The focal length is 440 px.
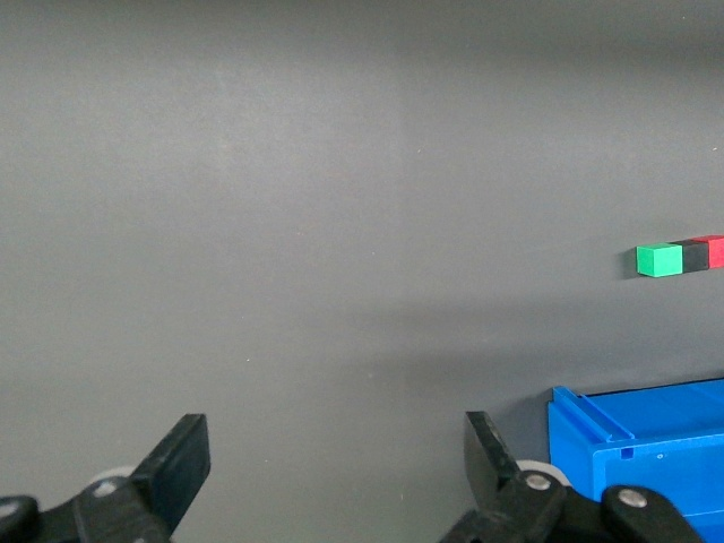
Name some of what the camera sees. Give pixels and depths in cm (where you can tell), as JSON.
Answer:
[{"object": "green cube", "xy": [658, 260], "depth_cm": 52.7}, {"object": "red cube", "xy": [715, 250]}, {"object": "black cube", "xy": [692, 255], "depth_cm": 53.2}]

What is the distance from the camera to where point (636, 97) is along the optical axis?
0.53 m

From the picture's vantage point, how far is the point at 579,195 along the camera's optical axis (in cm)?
54.4

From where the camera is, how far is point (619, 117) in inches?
20.81

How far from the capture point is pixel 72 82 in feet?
1.64

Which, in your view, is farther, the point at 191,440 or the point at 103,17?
the point at 103,17

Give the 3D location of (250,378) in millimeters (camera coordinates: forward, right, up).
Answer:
(570, -150, -133)

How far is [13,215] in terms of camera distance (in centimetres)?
52.2

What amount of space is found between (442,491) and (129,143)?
23.89 inches

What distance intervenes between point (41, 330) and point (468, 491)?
604mm

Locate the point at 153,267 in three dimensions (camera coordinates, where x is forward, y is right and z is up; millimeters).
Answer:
(540, -263, 11)

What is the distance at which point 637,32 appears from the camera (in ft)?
1.68

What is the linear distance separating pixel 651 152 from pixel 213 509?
2.431 feet

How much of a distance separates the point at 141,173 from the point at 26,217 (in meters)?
0.15

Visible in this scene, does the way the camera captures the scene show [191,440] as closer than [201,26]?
Yes

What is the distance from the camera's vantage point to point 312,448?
0.59 meters

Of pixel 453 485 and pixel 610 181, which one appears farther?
pixel 453 485

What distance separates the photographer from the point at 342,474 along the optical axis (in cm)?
59.9
